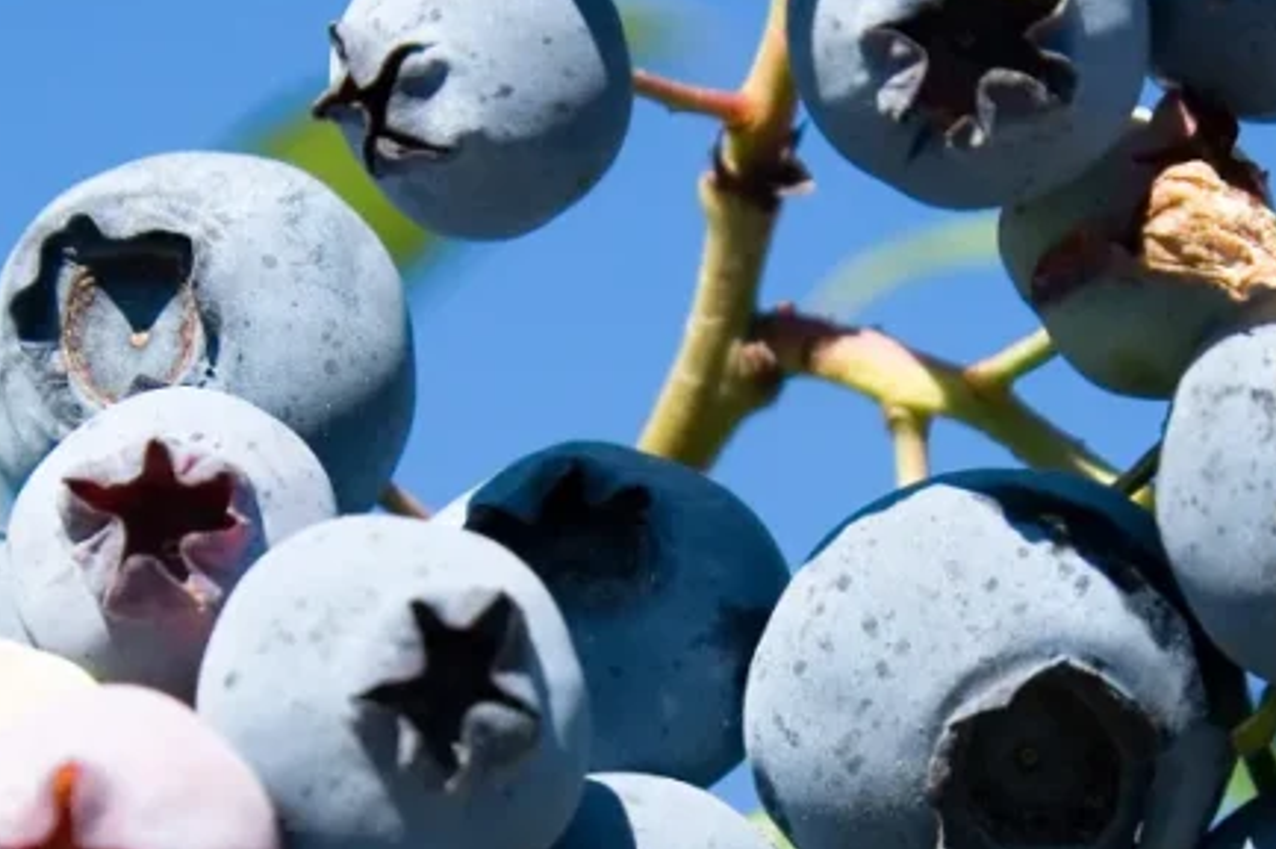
Question: Estimate the camera's range to the star-shaped calyx at pixel (973, 51). Use millimeters. Answer in JSON.
Answer: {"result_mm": 171}

Question: From where this photo was taken, how far away is the blueberry at pixel (991, 708)? Use millimeters. Answer in JSON.
Answer: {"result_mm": 167}

